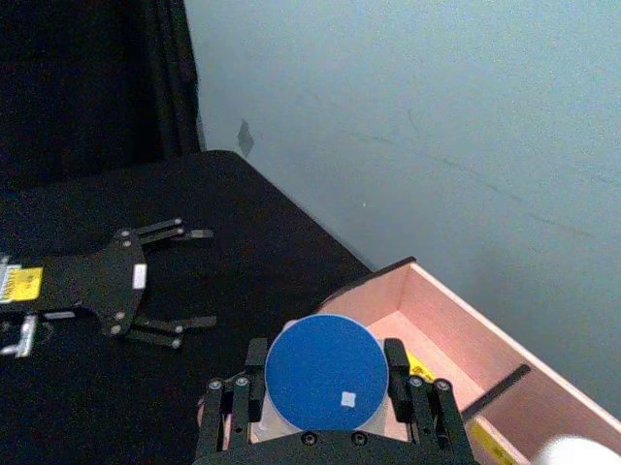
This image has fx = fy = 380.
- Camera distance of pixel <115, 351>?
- 0.387 metres
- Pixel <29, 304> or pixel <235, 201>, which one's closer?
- pixel <29, 304>
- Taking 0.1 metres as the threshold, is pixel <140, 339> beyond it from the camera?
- yes
